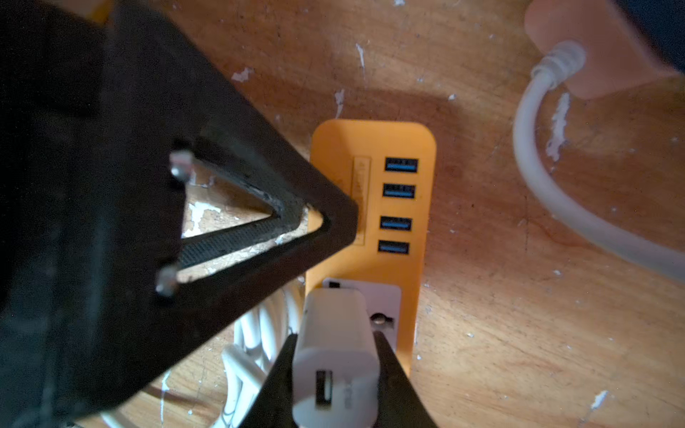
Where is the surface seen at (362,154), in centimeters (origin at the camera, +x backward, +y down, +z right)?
(-9.3, -2.0, 1.0)

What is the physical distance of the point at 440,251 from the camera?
0.417 feet

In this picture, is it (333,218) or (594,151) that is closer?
(333,218)

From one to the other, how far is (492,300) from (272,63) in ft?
0.534

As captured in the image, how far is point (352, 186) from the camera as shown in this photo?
95mm

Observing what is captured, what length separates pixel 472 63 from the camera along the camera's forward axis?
4.34 inches

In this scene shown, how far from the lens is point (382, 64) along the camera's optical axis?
115 mm

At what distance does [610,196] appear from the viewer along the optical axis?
113mm

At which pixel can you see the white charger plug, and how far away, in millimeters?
(335,355), 66 millimeters

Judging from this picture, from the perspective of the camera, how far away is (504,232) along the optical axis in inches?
4.77

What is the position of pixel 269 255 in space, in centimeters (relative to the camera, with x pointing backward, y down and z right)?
(-6.8, 1.2, -1.9)

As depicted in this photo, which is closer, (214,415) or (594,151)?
(594,151)

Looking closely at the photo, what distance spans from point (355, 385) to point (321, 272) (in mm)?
42

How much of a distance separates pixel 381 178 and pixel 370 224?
0.058 feet

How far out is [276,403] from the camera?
62mm

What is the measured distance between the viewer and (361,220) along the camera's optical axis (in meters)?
0.097

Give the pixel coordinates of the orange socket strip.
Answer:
[333, 148]

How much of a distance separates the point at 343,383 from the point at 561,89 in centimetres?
14.4

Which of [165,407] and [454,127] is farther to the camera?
[165,407]
